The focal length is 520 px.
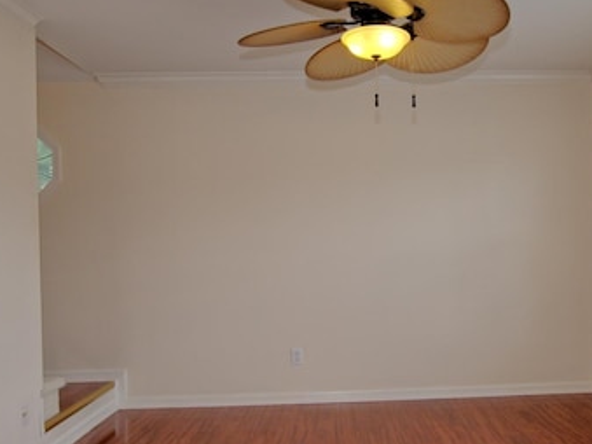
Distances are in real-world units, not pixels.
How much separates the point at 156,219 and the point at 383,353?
2128 millimetres

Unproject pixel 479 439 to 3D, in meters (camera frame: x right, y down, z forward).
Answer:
(1.19, 1.41, 3.22)

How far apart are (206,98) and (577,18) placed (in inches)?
109

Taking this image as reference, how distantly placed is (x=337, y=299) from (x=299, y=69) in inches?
73.0

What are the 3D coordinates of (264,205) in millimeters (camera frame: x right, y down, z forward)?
(-230, -127, 4319)

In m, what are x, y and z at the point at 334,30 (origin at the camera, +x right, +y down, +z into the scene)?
(0.17, -0.77, 2.17)

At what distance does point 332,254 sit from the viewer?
4.26 metres

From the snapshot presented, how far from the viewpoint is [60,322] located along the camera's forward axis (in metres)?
4.42

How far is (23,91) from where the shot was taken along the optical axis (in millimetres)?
3237

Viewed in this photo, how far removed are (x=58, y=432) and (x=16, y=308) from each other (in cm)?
94

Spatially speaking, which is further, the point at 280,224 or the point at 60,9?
the point at 280,224

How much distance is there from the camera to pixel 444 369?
4.16 meters

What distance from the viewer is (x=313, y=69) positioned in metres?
2.59

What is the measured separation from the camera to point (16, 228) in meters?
3.13

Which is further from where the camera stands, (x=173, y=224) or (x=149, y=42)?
(x=173, y=224)

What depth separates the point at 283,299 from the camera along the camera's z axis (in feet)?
14.0

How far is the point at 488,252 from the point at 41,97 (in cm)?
381

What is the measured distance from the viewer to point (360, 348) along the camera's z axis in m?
4.22

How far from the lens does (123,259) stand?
173 inches

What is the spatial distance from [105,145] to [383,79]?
2.28 m

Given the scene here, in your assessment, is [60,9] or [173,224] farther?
[173,224]
